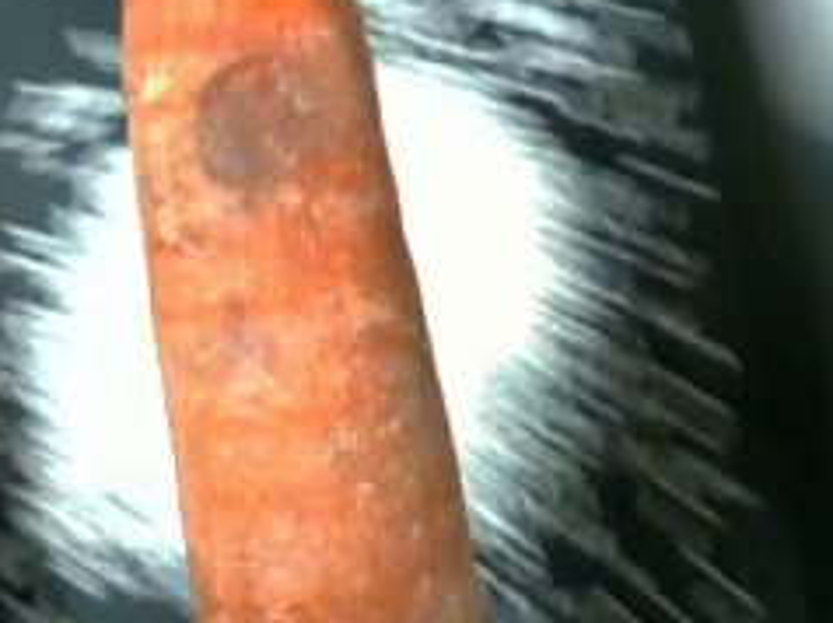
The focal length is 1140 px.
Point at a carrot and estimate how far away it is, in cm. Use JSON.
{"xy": [323, 523], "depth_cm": 8.6}
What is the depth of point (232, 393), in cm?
8.8
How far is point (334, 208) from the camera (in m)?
0.092
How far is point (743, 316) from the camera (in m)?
0.254
